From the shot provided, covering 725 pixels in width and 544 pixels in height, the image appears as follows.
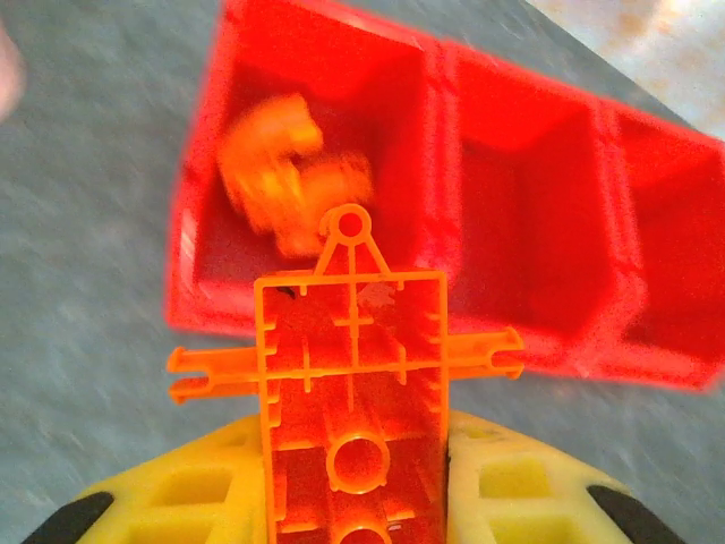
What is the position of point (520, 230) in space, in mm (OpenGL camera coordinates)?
(123, 32, -335)

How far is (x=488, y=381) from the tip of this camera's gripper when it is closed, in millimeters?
222

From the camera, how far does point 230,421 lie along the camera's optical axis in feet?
0.775

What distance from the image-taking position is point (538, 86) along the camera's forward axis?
0.913ft

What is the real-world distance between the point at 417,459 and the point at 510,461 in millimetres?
19

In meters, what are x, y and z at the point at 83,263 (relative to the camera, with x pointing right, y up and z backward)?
(-0.145, 0.005, -0.235)

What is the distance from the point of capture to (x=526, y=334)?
26.0cm

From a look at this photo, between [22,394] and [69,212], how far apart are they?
9.6 cm

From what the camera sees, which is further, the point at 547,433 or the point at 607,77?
the point at 607,77

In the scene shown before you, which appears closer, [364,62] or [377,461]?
[377,461]

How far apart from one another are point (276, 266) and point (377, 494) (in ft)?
0.649

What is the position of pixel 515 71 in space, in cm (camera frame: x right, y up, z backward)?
(9.8, 12.4, -27.3)

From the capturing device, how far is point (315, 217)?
257 millimetres

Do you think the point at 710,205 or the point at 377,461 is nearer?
the point at 377,461

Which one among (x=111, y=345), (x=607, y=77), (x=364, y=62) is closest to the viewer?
(x=111, y=345)

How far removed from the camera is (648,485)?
0.310 m

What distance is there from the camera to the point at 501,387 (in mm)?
296

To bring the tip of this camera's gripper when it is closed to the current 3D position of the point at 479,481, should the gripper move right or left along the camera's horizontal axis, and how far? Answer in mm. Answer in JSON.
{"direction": "right", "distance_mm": 17}

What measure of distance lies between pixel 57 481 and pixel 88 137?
182 millimetres

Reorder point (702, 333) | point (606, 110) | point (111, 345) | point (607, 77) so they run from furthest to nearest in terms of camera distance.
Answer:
point (607, 77)
point (702, 333)
point (606, 110)
point (111, 345)

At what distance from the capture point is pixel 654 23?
0.428 meters

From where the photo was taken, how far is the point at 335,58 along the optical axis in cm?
26.7

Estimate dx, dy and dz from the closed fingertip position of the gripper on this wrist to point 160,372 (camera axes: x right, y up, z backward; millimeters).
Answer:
(-104, -17, -138)

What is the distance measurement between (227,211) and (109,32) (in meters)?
0.140

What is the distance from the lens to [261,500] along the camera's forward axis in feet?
0.239

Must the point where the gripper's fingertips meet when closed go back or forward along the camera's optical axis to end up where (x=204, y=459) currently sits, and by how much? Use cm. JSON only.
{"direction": "back", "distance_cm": 2.1}

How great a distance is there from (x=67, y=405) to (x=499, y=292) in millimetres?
265
